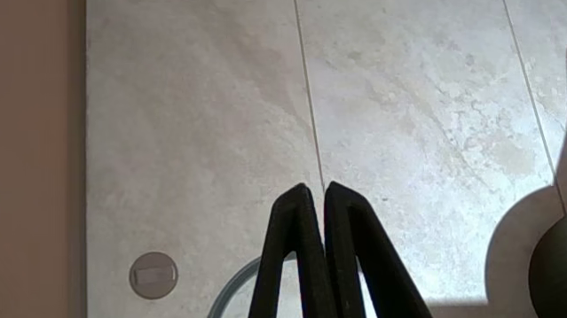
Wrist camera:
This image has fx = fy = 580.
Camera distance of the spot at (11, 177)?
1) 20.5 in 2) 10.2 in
1)
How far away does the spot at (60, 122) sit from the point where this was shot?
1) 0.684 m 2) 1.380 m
1)
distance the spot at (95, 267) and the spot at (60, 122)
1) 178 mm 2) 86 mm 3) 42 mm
1)
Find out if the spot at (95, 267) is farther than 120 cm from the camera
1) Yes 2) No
2)
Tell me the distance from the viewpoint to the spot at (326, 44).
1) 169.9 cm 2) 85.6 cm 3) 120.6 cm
2)
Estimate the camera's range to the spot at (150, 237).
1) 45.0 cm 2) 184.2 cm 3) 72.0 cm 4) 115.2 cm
3)
